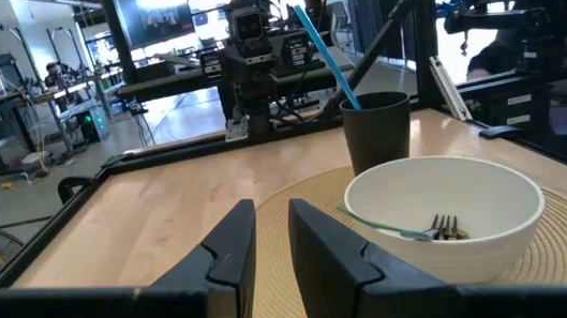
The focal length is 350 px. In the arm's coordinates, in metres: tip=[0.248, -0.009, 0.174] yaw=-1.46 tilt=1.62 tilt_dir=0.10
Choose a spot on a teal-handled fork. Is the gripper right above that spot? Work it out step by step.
Teal-handled fork: pixel (394, 229)
Spot straight below the gripper: below the image
Gap right in the image ~ 0.093 m
Gap up in the image ~ 0.152 m
Image right, in the arm's axes = (cos(yaw), sin(yaw)) = (cos(-1.46), sin(-1.46)) = (0.111, -0.994)
Image up, in the arm's axes = (-sin(yaw), cos(yaw)) = (0.994, 0.111)
Move = gap right * image right + gap up * image up = 0.093 * (0.111, -0.994) + 0.152 * (0.994, 0.111) = (0.161, -0.076) m
New position = tip + move = (0.248, -0.009) + (0.161, -0.076) = (0.409, -0.085) m
Distance to move = sqrt(0.161**2 + (-0.076)**2) = 0.178 m
Lined up (within 0.02 m)? 0.178 >= 0.02, so no
